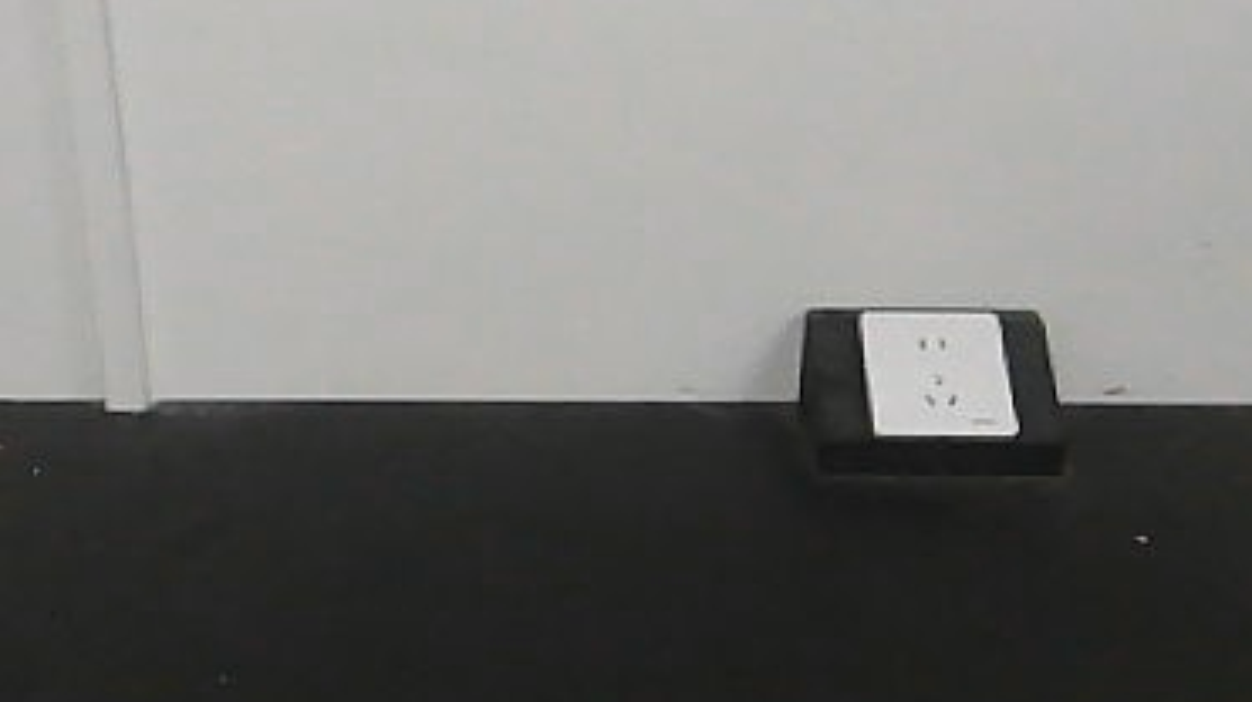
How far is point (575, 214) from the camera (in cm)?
102.7
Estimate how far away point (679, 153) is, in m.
1.012
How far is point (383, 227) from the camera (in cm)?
103.5
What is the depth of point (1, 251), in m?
1.040
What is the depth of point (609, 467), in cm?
101.3
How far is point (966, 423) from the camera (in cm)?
98.5
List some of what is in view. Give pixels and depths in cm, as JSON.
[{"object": "black socket mounting box", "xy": [892, 393], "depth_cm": 99.0}]
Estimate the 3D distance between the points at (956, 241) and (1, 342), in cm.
61.0
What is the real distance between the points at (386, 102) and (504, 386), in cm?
20.3
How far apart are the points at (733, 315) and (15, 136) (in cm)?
45.8
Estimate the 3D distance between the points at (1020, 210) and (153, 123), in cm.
53.1
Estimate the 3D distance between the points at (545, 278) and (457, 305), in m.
0.059
